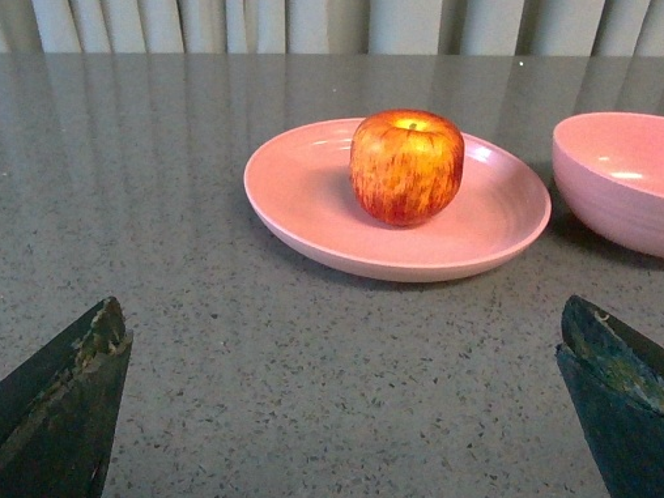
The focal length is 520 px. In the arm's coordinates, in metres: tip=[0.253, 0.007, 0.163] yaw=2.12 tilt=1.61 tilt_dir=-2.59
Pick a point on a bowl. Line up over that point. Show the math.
Bowl: pixel (629, 167)
Going straight down, the gripper lands: below the picture
Gap right in the picture ≈ 0.240 m
Gap up in the picture ≈ 0.259 m
Picture right, in the arm's axes = (cos(yaw), sin(yaw)) = (cos(2.12), sin(2.12)) = (-0.522, 0.853)
Picture up, in the arm's axes = (-sin(yaw), cos(yaw)) = (-0.853, -0.522)
Move = gap right × picture right + gap up × picture up = 0.240 × (-0.522, 0.853) + 0.259 × (-0.853, -0.522) = (-0.346, 0.070) m
Target = tip + move = (0.253, 0.007) + (-0.346, 0.070) = (-0.093, 0.077) m
Length of the move = √((-0.346)² + 0.070²) = 0.353 m
Lined up to begin with (within 0.02 m)? 0.353 ≥ 0.02, so no
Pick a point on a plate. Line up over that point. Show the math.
Plate: pixel (297, 186)
Going straight down, the gripper lands: below the picture
Gap right in the picture ≈ 0.000 m
Gap up in the picture ≈ 0.250 m
Picture right, in the arm's axes = (cos(yaw), sin(yaw)) = (cos(2.12), sin(2.12)) = (-0.522, 0.853)
Picture up, in the arm's axes = (-sin(yaw), cos(yaw)) = (-0.853, -0.522)
Move = gap right × picture right + gap up × picture up = 0.000 × (-0.522, 0.853) + 0.250 × (-0.853, -0.522) = (-0.213, -0.131) m
Target = tip + move = (0.253, 0.007) + (-0.213, -0.131) = (0.040, -0.124) m
Length of the move = √((-0.213)² + (-0.131)²) = 0.250 m
Lined up to begin with (within 0.02 m)? 0.250 ≥ 0.02, so no
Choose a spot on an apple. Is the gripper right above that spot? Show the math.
Apple: pixel (408, 150)
Going straight down, the gripper lands: below the picture
Gap right in the picture ≈ 0.060 m
Gap up in the picture ≈ 0.190 m
Picture right, in the arm's axes = (cos(yaw), sin(yaw)) = (cos(2.12), sin(2.12)) = (-0.522, 0.853)
Picture up, in the arm's axes = (-sin(yaw), cos(yaw)) = (-0.853, -0.522)
Move = gap right × picture right + gap up × picture up = 0.060 × (-0.522, 0.853) + 0.190 × (-0.853, -0.522) = (-0.193, -0.048) m
Target = tip + move = (0.253, 0.007) + (-0.193, -0.048) = (0.060, -0.041) m
Length of the move = √((-0.193)² + (-0.048)²) = 0.199 m
Lined up (within 0.02 m)? 0.199 ≥ 0.02, so no
